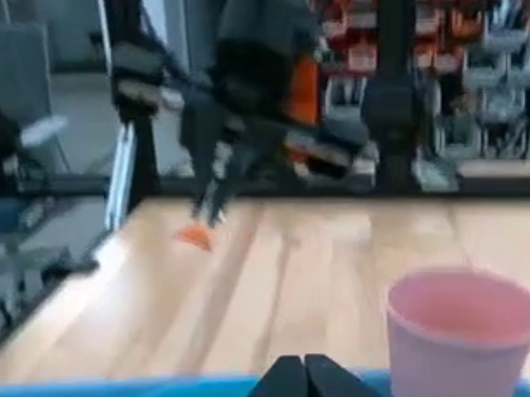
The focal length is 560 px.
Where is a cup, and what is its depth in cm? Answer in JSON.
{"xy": [463, 312], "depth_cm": 33.4}
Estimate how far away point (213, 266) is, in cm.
61.0
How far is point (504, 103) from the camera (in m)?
2.132
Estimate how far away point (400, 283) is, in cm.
32.6
